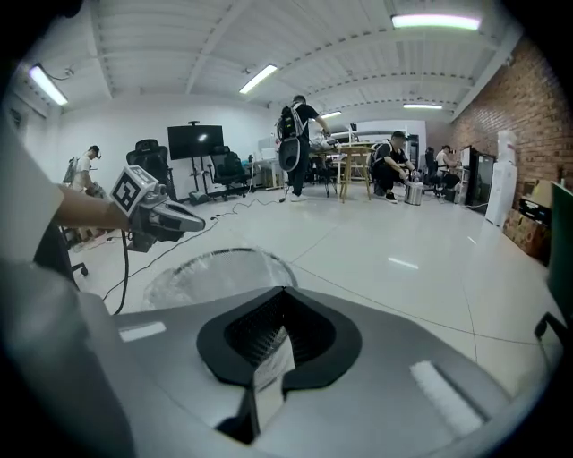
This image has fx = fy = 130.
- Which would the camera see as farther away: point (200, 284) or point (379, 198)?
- point (379, 198)
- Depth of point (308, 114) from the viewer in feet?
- 4.9 ft
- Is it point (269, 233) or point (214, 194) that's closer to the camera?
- point (269, 233)
